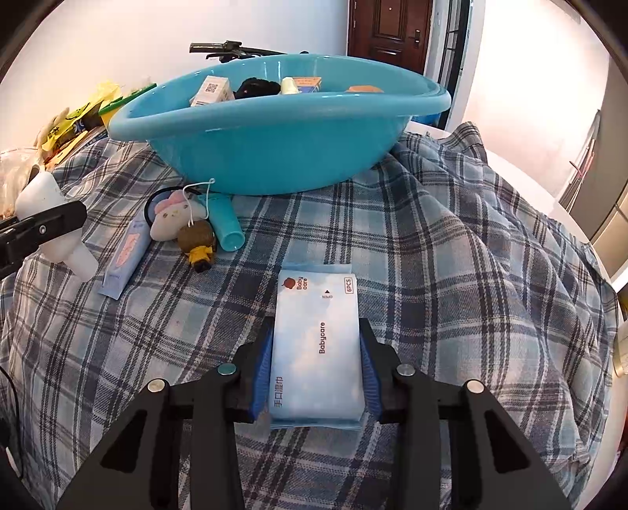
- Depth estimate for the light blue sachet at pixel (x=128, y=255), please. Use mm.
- ~147 millimetres
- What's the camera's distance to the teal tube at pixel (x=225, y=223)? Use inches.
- ~6.1 inches
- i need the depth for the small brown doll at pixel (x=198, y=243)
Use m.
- ~0.148 metres
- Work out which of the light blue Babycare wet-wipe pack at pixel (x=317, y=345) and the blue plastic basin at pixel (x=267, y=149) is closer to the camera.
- the light blue Babycare wet-wipe pack
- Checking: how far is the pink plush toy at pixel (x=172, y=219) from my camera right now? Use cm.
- ~15.1 centimetres
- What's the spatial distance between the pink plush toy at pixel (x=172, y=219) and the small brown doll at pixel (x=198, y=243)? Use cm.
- ~3.0 centimetres
